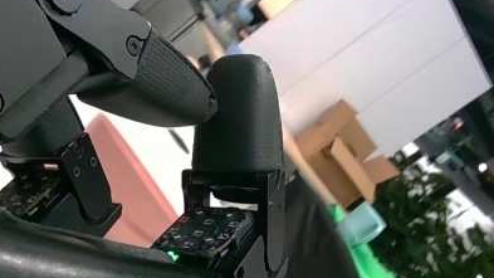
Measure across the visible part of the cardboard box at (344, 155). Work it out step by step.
Actual span ≈ 47.9 cm
Opposite edges: (318, 118), (374, 196)
Span in the image = sqrt((374 - 318)^2 + (196 - 118)^2) = 96 px
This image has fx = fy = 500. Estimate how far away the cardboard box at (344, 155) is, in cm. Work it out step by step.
Depth = focal length * actual span / span in the image = 500 * 47.9 / 96 = 249.5 cm
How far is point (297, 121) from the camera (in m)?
2.574
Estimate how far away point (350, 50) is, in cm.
244.4
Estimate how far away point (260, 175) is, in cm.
13.7
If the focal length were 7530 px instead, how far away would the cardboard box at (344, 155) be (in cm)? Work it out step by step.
Depth = focal length * actual span / span in the image = 7530 * 47.9 / 96 = 3757.2 cm
